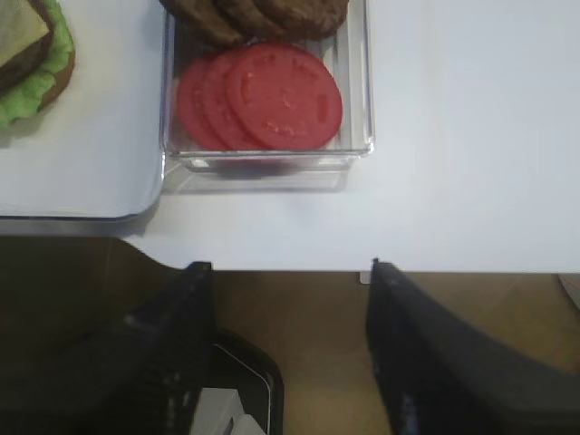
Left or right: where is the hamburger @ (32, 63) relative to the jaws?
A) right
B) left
B

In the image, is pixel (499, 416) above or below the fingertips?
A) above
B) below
B

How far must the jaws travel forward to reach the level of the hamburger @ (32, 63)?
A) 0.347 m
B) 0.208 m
B

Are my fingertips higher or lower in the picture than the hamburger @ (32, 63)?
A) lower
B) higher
A

